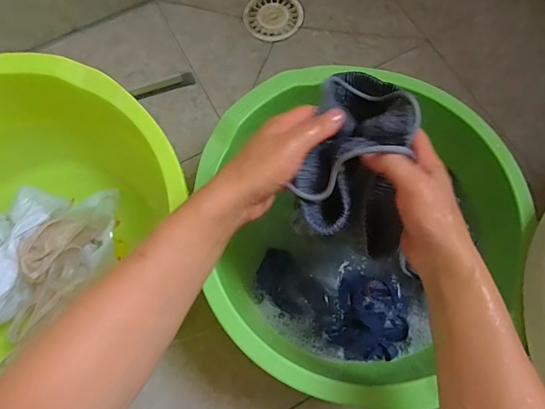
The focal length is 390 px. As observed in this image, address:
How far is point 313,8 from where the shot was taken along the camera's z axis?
718mm

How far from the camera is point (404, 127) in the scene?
321 millimetres

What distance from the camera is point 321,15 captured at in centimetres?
71.4

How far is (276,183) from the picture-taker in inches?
11.66

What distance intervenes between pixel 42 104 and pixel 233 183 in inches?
16.42

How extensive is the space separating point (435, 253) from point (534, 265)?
0.556 ft

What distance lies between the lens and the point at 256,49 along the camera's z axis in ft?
2.319

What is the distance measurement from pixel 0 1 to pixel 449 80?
739mm

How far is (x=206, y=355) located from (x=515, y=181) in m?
0.455

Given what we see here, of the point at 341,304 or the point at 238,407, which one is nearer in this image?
the point at 341,304

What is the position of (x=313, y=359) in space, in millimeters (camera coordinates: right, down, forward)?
(49, 184, 471)

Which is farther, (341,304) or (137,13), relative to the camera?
(137,13)

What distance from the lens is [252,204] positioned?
30.5 cm

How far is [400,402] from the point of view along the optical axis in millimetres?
375

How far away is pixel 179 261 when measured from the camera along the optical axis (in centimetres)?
27.9

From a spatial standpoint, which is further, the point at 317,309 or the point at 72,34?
the point at 72,34

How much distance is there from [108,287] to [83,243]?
30.2cm

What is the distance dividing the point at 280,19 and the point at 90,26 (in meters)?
0.350

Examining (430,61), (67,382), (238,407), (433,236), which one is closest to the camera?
(67,382)

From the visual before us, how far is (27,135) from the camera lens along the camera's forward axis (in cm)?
57.9

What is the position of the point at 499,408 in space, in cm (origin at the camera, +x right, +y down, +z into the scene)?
(14.1, 12.7, 24.3)

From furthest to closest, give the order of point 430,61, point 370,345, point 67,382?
1. point 430,61
2. point 370,345
3. point 67,382

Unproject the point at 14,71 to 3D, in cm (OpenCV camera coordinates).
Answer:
(-33.1, -17.1, 50.6)
